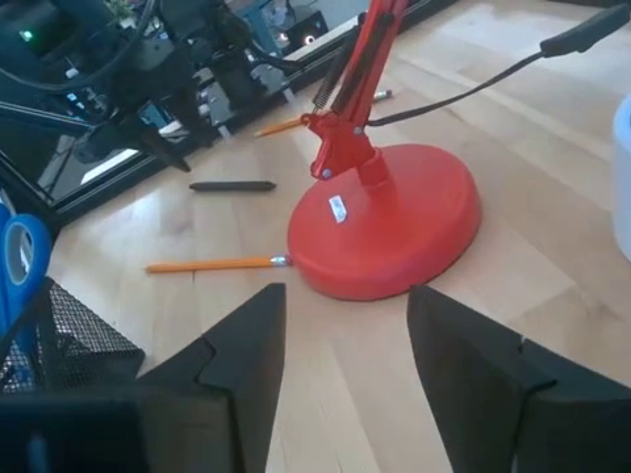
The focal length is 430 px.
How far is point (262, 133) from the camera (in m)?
0.573
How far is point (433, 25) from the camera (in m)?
0.589
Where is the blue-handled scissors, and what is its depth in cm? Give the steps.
Position in the image: (7, 237)
Opposite edges: (11, 213), (11, 327)
Size in pixels = 327 - 213 = 114 px
Actual size: about 7.4 cm
Depth = focal length * actual size / size in pixels = 430 * 7.4 / 114 = 27.9 cm
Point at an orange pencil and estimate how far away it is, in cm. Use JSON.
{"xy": [276, 262], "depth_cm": 35.5}
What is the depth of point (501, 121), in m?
0.367
